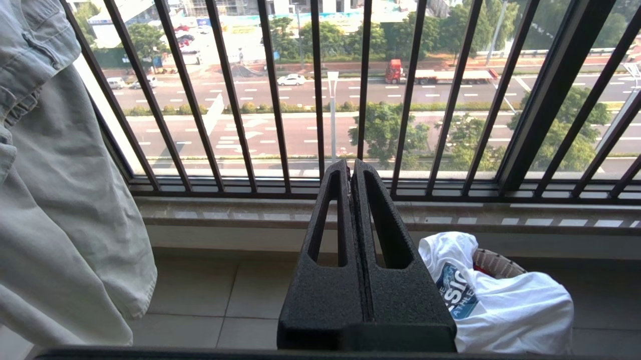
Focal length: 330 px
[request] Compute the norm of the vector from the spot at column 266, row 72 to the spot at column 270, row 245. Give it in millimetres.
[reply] 716 millimetres
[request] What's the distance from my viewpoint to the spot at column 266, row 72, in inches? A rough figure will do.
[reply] 37 inches
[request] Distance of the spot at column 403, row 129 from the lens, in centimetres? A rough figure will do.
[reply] 102 centimetres
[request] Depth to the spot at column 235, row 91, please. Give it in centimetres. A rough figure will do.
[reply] 98 centimetres
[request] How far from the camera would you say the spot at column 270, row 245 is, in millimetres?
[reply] 1356 millimetres
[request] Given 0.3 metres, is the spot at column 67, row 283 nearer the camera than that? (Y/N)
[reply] N
